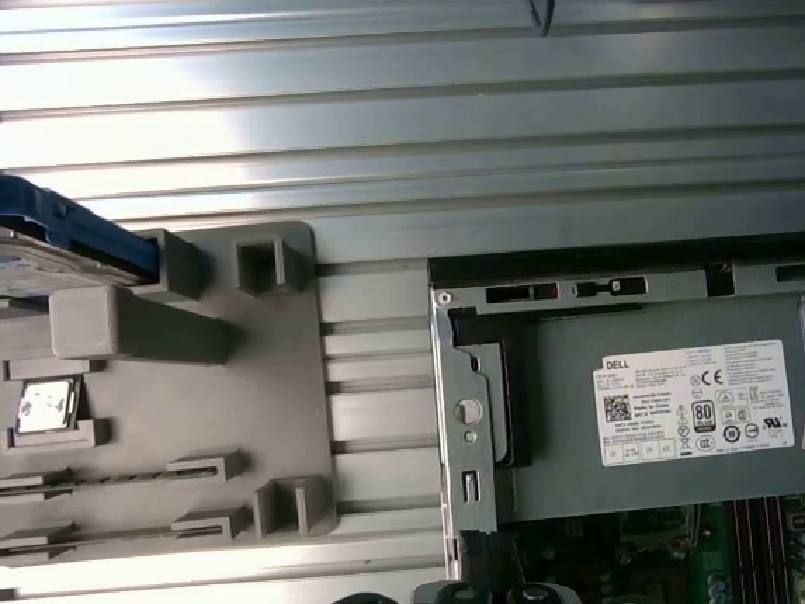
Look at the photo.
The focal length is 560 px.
**How wide is the processor chip at (48, 403) from the gripper's point of view?**
Around 3.6 cm.

**Depth of the processor chip at (48, 403) from the viewer?**
Around 34.8 cm.

